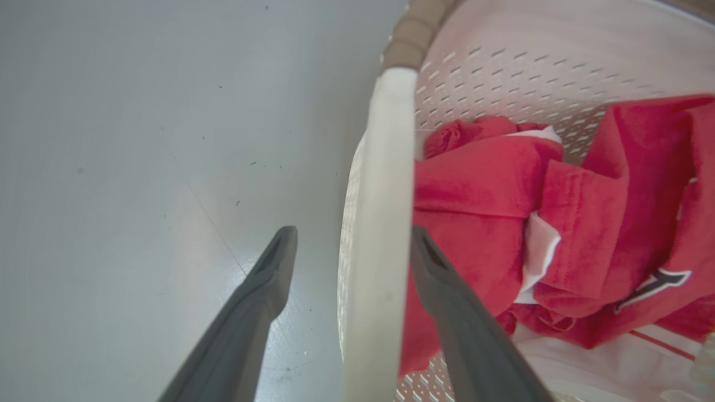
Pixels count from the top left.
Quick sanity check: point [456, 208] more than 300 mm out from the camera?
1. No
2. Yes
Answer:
1.
